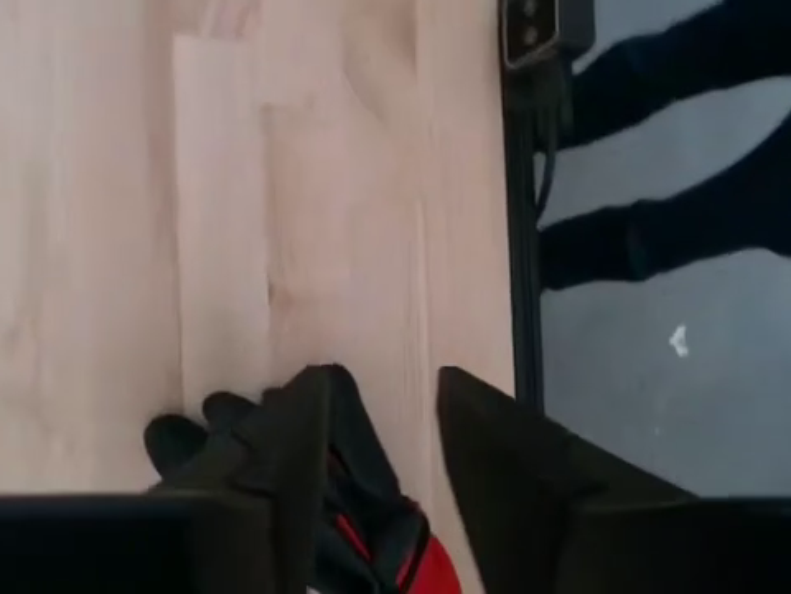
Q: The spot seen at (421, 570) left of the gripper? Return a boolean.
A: False
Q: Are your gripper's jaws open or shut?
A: open
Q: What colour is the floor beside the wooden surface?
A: grey
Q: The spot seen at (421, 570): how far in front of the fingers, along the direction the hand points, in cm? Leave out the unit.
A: 9.5
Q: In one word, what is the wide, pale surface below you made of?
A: wood
